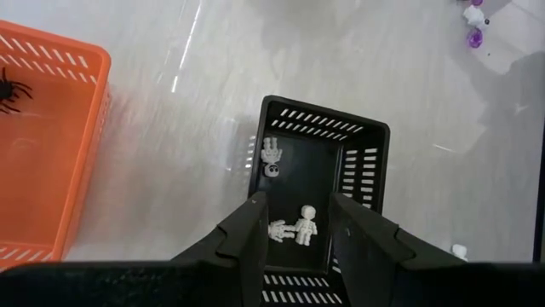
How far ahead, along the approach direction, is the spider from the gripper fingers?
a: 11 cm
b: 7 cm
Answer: a
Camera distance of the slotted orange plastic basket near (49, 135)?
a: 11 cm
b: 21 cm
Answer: b
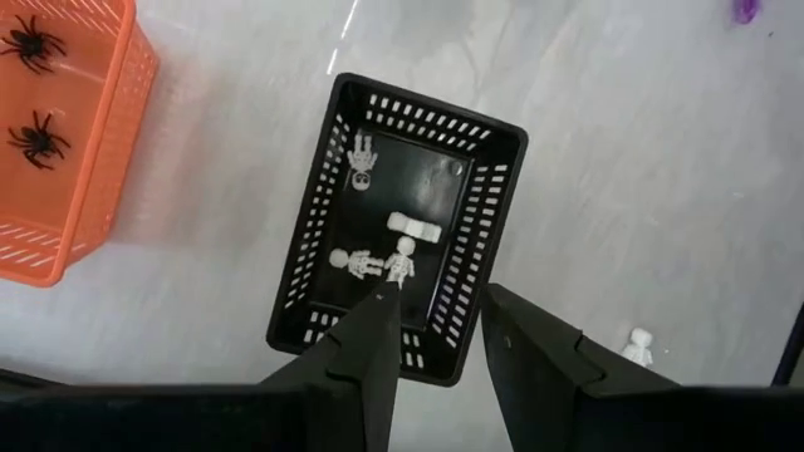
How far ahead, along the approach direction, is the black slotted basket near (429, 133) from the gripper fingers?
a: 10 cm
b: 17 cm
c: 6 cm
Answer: b
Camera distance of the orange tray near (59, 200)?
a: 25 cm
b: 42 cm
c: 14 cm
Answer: a
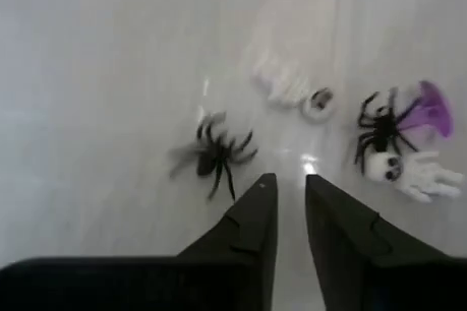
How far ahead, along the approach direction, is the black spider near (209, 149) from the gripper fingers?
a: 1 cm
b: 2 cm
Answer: b
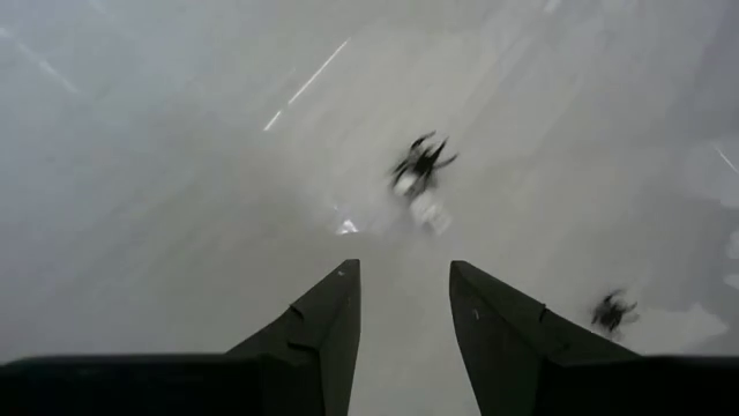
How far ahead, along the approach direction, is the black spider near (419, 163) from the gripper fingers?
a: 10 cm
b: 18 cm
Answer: a
